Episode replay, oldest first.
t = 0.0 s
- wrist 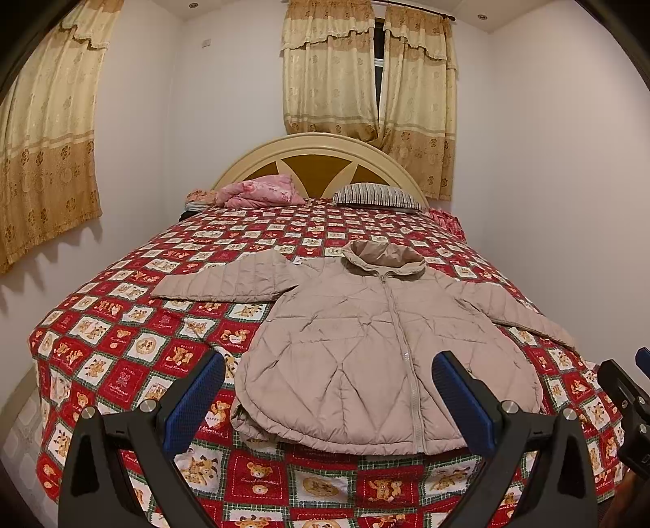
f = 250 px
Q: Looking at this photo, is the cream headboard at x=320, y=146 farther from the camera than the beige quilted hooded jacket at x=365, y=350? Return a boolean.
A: true
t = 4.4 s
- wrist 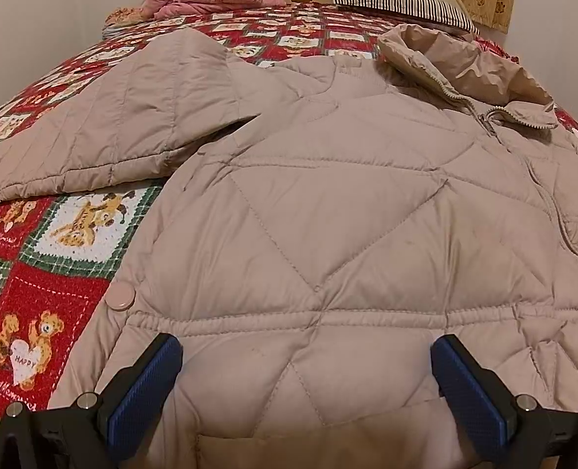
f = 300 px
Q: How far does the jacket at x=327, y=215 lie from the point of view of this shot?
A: 0.12 m
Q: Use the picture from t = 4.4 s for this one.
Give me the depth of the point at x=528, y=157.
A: 0.19 m
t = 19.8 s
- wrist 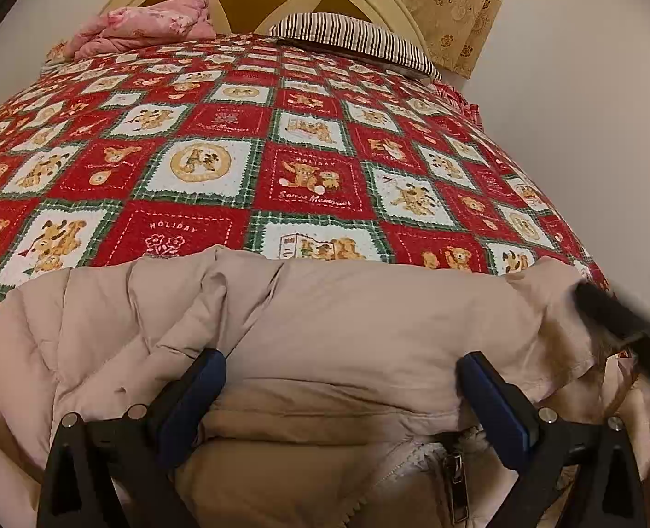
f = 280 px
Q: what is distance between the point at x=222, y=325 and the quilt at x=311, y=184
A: 0.14 m
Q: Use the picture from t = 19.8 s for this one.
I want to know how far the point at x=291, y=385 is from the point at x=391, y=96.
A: 0.58 m
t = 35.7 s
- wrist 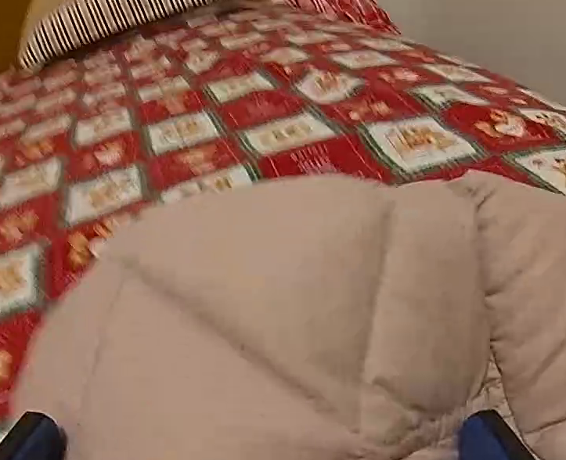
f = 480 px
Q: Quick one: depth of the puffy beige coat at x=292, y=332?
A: 0.09 m
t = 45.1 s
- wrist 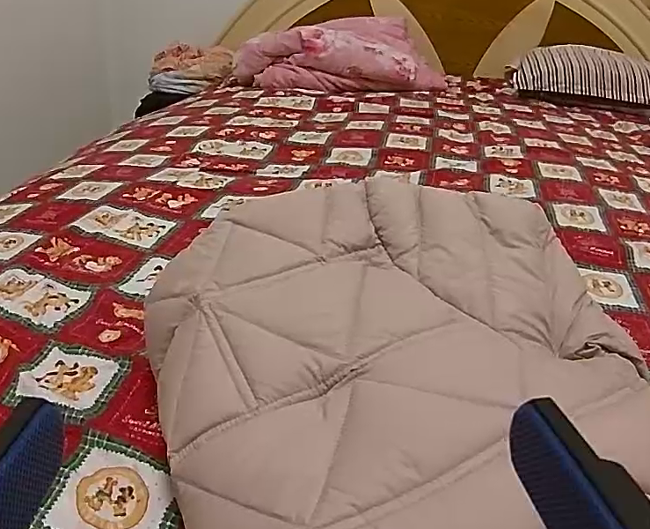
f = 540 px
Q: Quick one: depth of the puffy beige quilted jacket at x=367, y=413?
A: 0.25 m
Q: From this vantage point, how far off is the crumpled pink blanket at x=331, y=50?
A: 1.38 m
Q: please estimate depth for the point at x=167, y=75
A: 1.77 m
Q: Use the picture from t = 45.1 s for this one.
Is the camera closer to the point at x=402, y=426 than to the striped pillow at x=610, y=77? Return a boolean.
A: true
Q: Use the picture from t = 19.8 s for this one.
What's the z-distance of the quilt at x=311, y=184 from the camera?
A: 0.20 m
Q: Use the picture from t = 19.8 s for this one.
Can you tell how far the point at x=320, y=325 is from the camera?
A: 0.09 m
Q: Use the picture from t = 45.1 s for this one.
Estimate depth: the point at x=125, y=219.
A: 0.65 m
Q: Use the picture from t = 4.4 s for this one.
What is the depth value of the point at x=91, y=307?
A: 0.12 m
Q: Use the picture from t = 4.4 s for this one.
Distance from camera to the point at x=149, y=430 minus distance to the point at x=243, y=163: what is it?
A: -0.08 m
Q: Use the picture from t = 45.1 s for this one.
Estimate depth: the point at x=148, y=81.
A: 1.84 m
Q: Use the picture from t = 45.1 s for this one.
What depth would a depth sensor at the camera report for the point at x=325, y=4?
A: 1.72 m
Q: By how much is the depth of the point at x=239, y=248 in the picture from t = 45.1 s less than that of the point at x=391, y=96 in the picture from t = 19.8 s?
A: 0.15 m
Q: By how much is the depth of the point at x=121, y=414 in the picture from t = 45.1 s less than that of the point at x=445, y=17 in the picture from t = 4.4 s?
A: 0.51 m
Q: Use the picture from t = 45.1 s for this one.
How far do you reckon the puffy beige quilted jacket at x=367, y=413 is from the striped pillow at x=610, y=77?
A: 1.45 m
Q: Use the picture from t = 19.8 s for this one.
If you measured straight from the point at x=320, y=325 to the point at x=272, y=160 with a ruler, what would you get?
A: 0.16 m
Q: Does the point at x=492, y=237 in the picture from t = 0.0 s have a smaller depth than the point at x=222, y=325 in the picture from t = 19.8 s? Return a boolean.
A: false
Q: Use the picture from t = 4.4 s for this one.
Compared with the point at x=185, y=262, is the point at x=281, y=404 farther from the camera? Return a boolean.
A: false
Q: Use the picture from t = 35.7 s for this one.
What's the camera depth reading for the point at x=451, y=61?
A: 0.66 m
